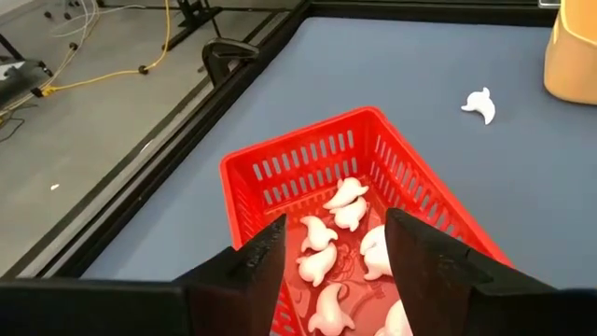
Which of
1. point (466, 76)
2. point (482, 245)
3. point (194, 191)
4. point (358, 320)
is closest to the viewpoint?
point (482, 245)

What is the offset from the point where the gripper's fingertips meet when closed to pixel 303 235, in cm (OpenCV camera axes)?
(-0.8, 2.6, 10.3)

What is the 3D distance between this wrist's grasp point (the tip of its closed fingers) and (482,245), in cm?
7.8

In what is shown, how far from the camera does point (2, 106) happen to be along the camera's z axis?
217.3 centimetres

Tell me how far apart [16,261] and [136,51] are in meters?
1.787

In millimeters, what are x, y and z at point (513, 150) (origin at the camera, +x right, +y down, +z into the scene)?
(166, -16, 234)

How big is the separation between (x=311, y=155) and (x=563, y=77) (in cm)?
21.9

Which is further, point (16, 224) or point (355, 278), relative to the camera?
point (16, 224)

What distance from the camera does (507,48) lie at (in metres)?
0.316

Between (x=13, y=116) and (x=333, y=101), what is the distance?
2.696 metres

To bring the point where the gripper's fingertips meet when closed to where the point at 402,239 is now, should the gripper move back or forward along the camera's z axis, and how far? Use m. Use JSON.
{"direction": "back", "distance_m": 0.021}

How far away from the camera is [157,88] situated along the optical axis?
1.979 m

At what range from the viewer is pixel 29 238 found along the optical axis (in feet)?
4.348

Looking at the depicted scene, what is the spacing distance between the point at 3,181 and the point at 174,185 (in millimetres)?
2016

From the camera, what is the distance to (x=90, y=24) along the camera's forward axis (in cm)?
300.9

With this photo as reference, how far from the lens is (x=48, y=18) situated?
3306 mm

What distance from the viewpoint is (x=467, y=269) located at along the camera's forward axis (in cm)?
6.3

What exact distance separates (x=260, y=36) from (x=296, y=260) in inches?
13.17

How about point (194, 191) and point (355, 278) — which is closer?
point (355, 278)

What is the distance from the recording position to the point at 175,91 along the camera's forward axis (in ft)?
6.303

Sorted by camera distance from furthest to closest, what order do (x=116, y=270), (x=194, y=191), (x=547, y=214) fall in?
(x=194, y=191) → (x=116, y=270) → (x=547, y=214)

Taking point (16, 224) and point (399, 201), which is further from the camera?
point (16, 224)

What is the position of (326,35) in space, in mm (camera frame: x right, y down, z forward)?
(33, -179, 396)

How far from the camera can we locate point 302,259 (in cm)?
19.4

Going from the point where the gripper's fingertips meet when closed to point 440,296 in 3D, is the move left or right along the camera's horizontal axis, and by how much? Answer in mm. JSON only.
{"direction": "right", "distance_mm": 22}

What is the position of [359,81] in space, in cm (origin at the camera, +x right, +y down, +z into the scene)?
(6.2, -9.5, 32.2)

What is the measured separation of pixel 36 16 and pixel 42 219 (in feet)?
10.862
